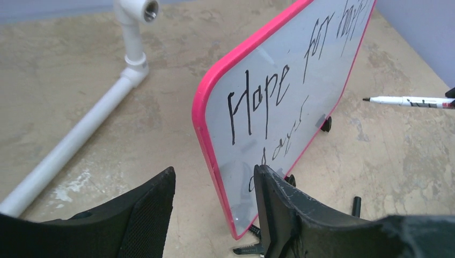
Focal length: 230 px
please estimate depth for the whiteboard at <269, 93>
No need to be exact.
18 cm
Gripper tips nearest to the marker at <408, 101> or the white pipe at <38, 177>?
the marker
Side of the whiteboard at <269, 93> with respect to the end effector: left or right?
right
